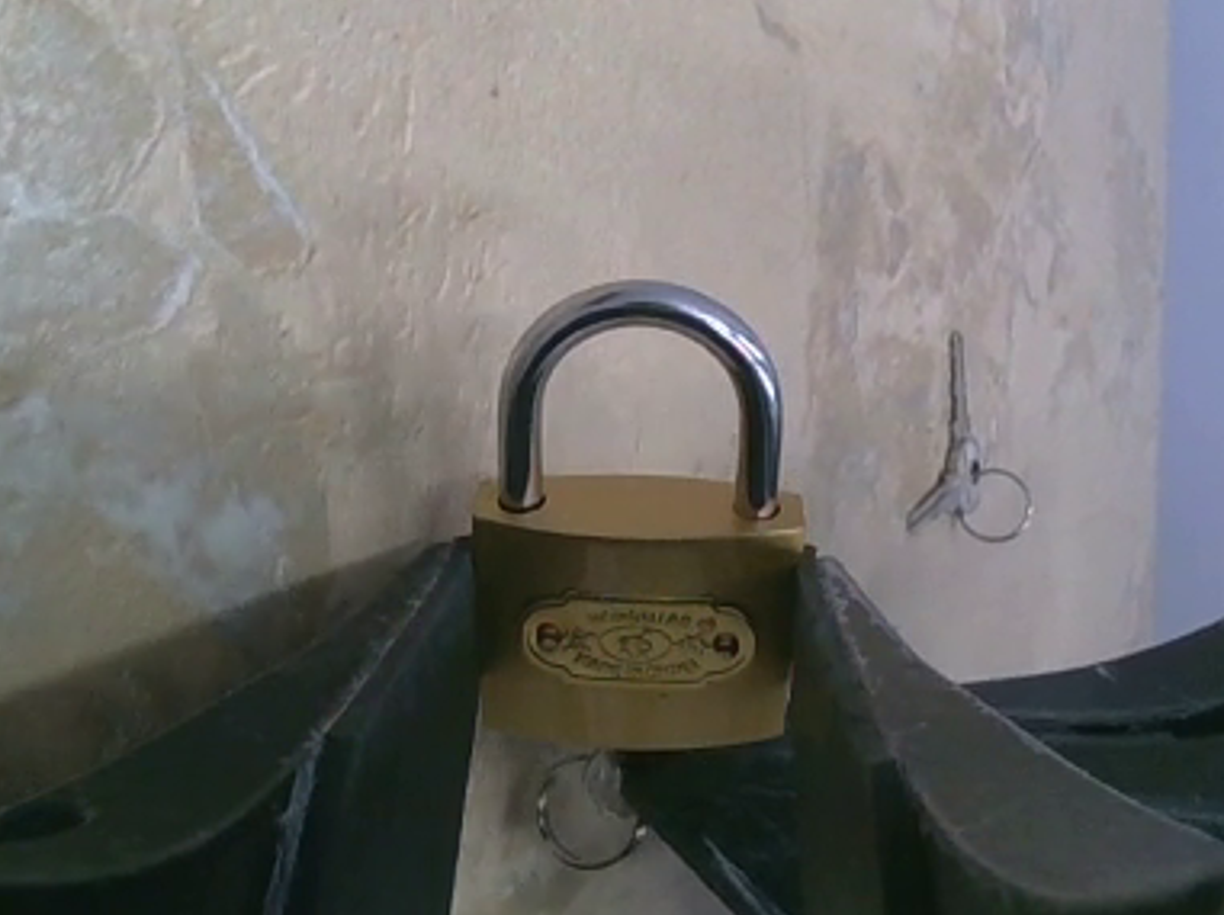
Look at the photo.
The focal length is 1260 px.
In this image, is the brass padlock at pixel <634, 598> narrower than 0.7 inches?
no
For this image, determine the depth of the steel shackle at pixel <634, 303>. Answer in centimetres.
13.0 centimetres
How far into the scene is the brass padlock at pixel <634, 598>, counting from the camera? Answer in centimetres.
14.0 centimetres
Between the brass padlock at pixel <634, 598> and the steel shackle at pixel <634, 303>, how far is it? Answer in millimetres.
34 millimetres
